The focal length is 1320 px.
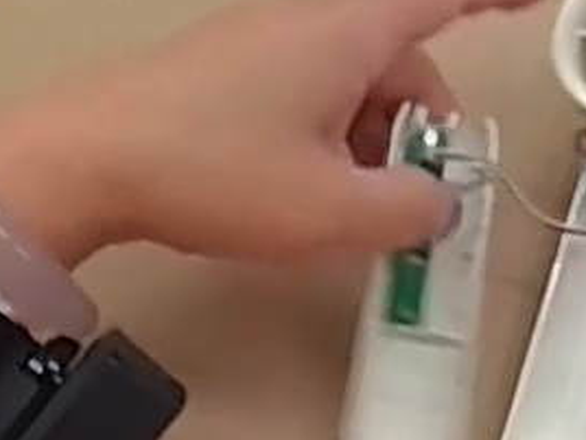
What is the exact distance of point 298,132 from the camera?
1.042ft

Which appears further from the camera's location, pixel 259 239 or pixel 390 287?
pixel 390 287

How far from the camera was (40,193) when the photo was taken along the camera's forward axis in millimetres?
294

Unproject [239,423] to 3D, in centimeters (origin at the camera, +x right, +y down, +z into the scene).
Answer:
(-1.5, 5.7, 37.2)

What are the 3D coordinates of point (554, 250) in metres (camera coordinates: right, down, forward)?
(0.075, 0.009, 0.387)

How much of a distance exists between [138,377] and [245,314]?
0.06 m

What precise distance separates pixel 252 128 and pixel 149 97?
0.084 feet

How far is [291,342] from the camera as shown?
0.38 m

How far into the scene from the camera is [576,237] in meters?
0.39

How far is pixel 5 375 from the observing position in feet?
1.03

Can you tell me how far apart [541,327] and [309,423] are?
0.07 meters

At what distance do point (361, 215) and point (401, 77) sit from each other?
0.188 ft

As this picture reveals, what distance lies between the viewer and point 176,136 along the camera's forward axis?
0.30 m

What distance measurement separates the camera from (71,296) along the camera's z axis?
0.32m

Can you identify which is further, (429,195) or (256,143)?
(429,195)

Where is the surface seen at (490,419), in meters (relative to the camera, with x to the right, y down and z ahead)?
(0.056, 0.056, 0.377)

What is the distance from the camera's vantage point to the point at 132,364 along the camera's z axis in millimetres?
322

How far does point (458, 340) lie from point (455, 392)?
0.01 meters

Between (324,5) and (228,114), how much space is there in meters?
0.04

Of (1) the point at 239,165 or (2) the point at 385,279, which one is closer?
(1) the point at 239,165

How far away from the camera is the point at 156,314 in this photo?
0.37m
